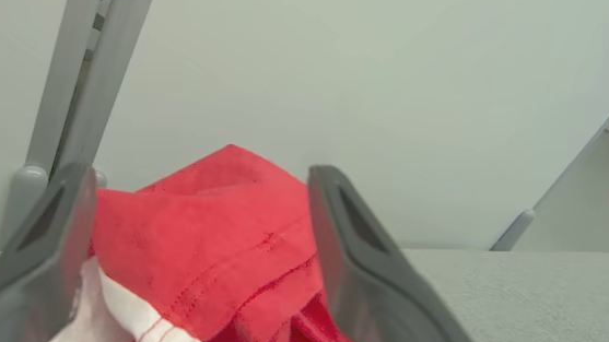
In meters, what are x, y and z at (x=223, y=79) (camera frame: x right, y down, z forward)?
(-0.092, -0.105, 0.611)

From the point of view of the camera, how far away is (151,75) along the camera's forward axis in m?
0.561

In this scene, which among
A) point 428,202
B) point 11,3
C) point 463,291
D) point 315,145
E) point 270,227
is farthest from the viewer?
point 428,202

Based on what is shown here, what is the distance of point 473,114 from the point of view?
86.4cm

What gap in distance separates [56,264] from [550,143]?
1.042 m

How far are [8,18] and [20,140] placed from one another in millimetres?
140

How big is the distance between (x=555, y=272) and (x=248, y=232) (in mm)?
530

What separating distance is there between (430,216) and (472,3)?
0.390 m

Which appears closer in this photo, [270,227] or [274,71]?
[270,227]

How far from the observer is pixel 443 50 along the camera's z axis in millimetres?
748

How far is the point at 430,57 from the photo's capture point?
744 mm

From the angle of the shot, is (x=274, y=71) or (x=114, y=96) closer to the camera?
(x=114, y=96)

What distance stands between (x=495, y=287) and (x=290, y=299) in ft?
1.328

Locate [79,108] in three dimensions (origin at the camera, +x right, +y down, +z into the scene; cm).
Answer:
(-24.1, -6.6, 54.4)

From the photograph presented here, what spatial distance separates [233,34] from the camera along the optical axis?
580 mm

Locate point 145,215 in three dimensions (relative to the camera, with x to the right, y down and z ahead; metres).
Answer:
(-0.057, 0.017, 0.190)

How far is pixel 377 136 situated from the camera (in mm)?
793

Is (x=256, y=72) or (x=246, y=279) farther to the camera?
(x=256, y=72)

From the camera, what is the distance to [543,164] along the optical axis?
105.1 centimetres

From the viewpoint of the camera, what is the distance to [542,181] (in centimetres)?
108.6

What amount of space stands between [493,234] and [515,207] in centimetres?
6.8

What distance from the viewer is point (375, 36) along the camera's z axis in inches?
26.67

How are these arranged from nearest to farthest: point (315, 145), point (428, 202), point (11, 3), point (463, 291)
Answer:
point (11, 3)
point (463, 291)
point (315, 145)
point (428, 202)
